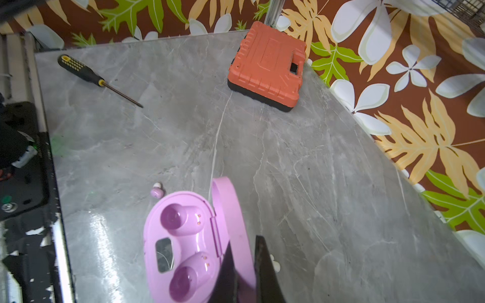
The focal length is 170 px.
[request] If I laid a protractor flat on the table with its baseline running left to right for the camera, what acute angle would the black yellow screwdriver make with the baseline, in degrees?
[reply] about 22 deg
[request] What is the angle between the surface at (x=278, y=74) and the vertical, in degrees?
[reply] about 87 deg
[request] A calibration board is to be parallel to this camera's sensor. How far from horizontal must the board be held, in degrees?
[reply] about 31 deg
